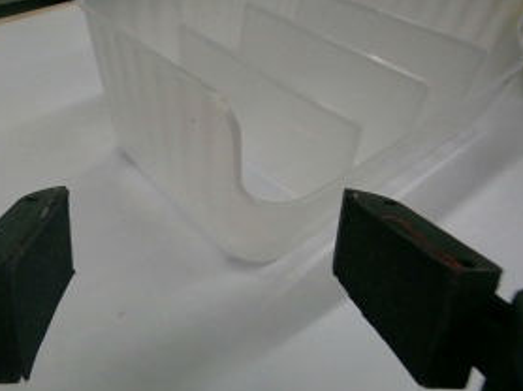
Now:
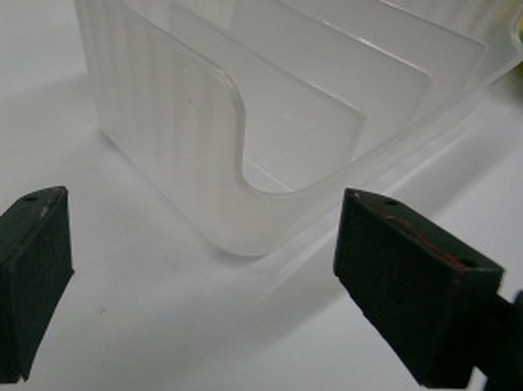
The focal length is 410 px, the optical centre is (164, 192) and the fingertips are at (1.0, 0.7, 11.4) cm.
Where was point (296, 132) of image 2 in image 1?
[300, 143]
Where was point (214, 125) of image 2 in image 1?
[215, 142]
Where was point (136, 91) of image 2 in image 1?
[147, 111]
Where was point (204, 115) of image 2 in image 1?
[205, 133]
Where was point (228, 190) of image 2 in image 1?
[232, 201]
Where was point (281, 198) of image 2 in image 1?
[283, 206]
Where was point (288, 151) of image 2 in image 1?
[294, 161]
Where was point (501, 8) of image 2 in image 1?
[507, 11]
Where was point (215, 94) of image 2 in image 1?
[213, 115]
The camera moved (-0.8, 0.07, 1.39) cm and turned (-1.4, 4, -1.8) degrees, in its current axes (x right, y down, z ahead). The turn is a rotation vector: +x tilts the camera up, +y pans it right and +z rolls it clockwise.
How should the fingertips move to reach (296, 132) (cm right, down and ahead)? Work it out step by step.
Match in image 1: (300, 143)
Lens distortion: small
Corrected for the turn = (300, 143) rotated by (1.4, -4, 1.8) degrees = (271, 138)
Shift in x = 271 - 296 = -25 px
Pixels from centre = 271 - 164 = 107 px
Depth = (focal length × move right - pixels from centre × move ahead) / shift = (410 × (-0.8) - 107 × 1.39) / (-25) = (-328 - 148.73) / (-25) = -476.73 / (-25) = 19.1 cm
Right of the camera = (x - centre x) × depth / focal length = (296 - 164) × 19.1 / 410 = 6.1 cm
Down from the camera = (y - centre y) × depth / focal length = (132 - 192) × 19.1 / 410 = -2.8 cm
From the fingertips = (right, down, depth) - fingertips = (6.1, -2.8, 19.1) - (1.0, 0.7, 11.4) = (5.1, -3.5, 7.7) cm
Would closing now pinch that exact spot? no
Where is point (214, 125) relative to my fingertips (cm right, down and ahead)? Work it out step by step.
Match in image 1: (215, 142)
Lens distortion: small
Corrected for the turn = (215, 142) rotated by (1.4, -4, 1.8) degrees = (188, 133)
Shift in x = 188 - 214 = -26 px
Pixels from centre = 188 - 164 = 24 px
Depth = (focal length × move right - pixels from centre × move ahead) / shift = (410 × (-0.8) - 24 × 1.39) / (-26) = (-328 - 33.36) / (-26) = -361.36 / (-26) = 13.9 cm
Right of the camera = (x - centre x) × depth / focal length = (214 - 164) × 13.9 / 410 = 1.7 cm
Down from the camera = (y - centre y) × depth / focal length = (125 - 192) × 13.9 / 410 = -2.3 cm
From the fingertips = (right, down, depth) - fingertips = (1.7, -2.3, 13.9) - (1.0, 0.7, 11.4) = (0.7, -3.0, 2.5) cm
Would closing now pinch that exact spot? no
